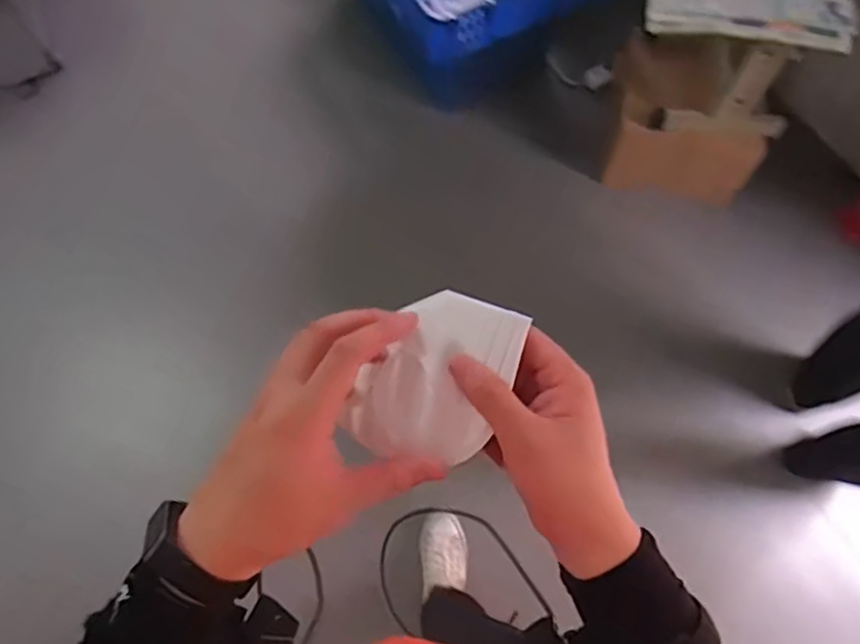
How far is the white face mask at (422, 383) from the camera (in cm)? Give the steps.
Edges: (457, 292), (388, 457)
True span ≈ 11.0 cm
Span in the image = √((457 − 388)² + (457 − 292)²) = 179 px
Focal length ≈ 640 px
Depth = focal length × true span / span in the image = 640 × 11.0 / 179 = 39.3 cm
